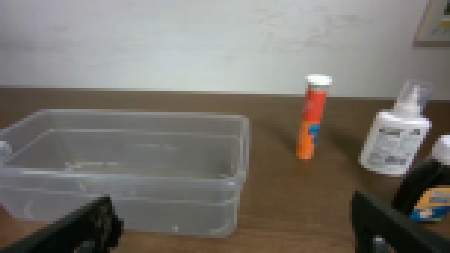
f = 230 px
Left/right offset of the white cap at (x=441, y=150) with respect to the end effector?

Just about 21.9 cm to the right.

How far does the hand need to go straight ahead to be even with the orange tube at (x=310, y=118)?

Still 24.4 cm.

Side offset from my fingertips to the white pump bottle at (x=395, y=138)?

Around 23.4 cm to the right.

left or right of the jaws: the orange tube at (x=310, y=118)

That's right.

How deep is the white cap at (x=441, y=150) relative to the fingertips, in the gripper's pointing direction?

12.7 cm in the pointing direction.

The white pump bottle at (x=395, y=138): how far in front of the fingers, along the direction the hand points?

Estimated 20.3 cm.

